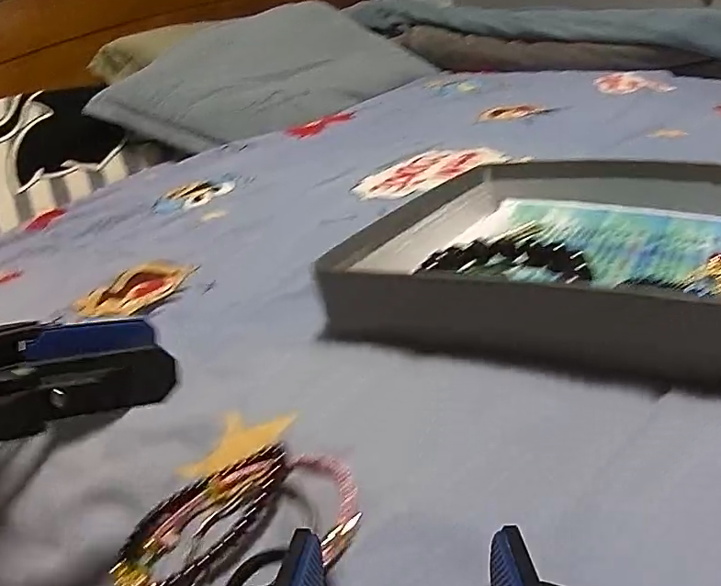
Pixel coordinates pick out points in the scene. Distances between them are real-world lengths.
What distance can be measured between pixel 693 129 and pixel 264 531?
2.051 ft

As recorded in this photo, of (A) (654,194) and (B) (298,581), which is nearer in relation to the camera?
(B) (298,581)

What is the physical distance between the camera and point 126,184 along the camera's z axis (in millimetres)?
860

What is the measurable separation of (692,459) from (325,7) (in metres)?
1.43

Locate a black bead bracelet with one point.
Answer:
(501, 259)

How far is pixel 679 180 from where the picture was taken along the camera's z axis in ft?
1.00

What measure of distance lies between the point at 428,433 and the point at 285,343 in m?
0.11

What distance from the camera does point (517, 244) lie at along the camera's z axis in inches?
11.51

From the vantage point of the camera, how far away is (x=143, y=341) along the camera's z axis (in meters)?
0.24

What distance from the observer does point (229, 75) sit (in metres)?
0.99

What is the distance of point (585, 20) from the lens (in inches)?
42.49

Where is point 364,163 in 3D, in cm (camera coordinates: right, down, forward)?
(0.3, -14.2, 60.3)

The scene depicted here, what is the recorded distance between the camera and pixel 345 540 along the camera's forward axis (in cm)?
14.8

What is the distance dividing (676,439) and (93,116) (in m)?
1.13

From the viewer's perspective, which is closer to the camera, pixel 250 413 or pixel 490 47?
pixel 250 413

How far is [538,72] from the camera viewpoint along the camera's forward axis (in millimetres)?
1139

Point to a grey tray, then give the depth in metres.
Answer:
(666, 343), 0.166 metres

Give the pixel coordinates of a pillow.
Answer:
[243,73]

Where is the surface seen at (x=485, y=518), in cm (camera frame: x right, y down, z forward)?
(3.4, 6.0, 14.1)

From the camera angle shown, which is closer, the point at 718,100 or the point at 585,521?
the point at 585,521
